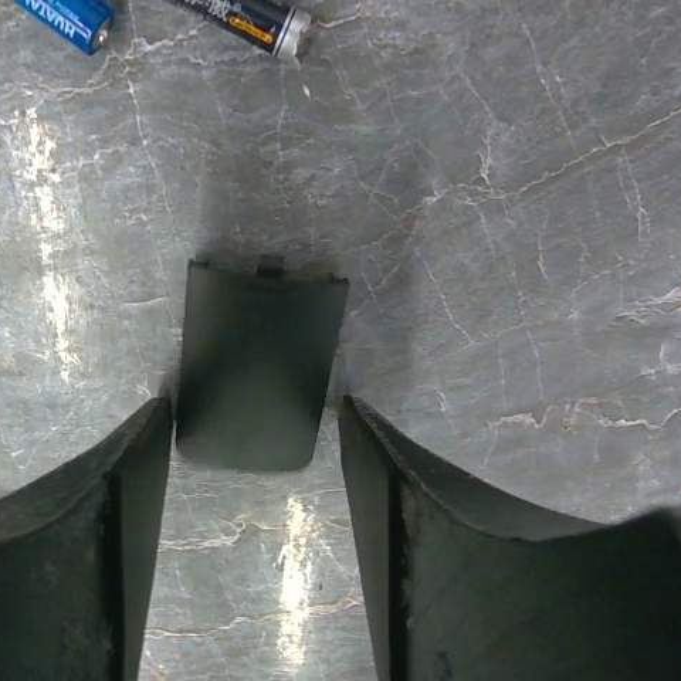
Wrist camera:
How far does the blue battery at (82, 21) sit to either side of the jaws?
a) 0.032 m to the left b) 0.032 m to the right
a
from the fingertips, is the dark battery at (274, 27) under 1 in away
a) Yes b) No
b
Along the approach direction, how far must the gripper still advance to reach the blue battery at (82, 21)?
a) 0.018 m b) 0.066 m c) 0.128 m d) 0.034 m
d
